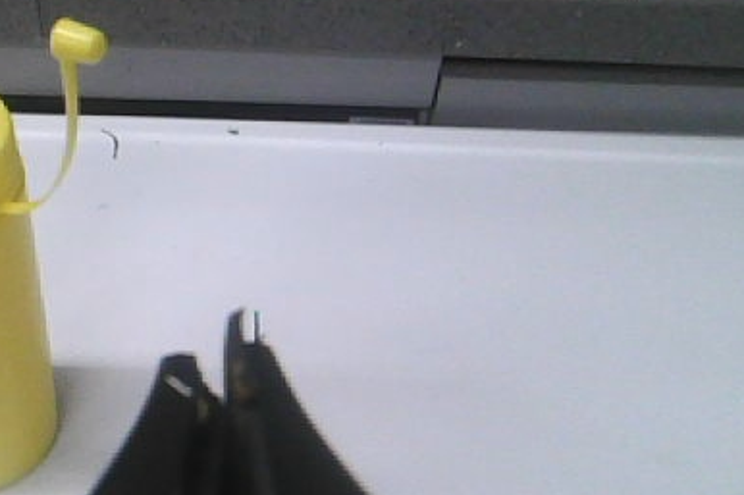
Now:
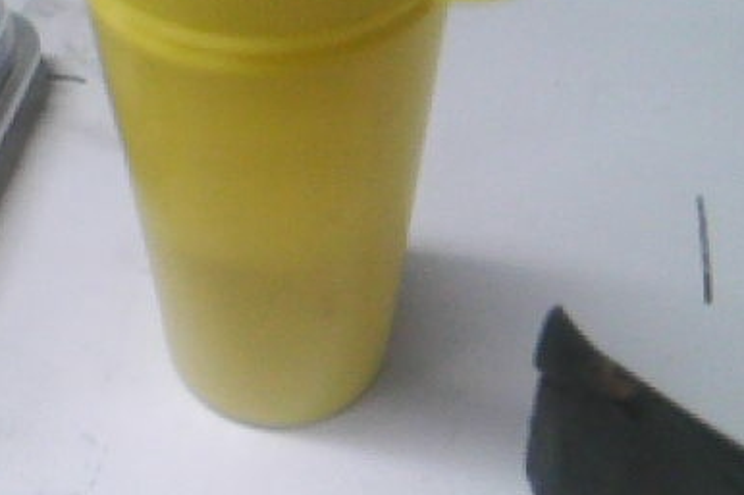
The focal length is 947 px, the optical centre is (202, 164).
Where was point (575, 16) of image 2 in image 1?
[192, 201]
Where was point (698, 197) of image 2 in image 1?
[255, 312]
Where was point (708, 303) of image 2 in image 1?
hidden
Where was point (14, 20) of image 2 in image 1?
out of view
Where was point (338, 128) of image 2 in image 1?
out of view
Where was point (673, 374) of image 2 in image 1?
hidden
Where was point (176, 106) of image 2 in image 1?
out of view
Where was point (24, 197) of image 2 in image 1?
out of view
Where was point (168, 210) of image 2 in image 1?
out of view
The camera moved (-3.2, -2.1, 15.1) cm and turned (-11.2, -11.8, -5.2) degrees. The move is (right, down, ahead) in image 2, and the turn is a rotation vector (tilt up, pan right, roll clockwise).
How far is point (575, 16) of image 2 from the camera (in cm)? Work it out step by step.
Match in image 1: (192, 201)
Lens distortion: small
Corrected for the turn = (192, 201) rotated by (11.2, 11.8, 5.2) degrees = (396, 21)
Parallax in x = 396 - 575 = -179 px
Pixels from centre = 396 - 202 = 194 px
Depth = (focal length × move right - pixels from centre × move ahead) / parallax = (947 × (-3.2) - 194 × 15.1) / (-179) = (-3030.4 - 2929.4) / (-179) = -5959.8 / (-179) = 33.3 cm
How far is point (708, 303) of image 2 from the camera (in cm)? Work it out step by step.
Match in image 1: hidden, so can't triangulate
Depth ≈ 26.4 cm
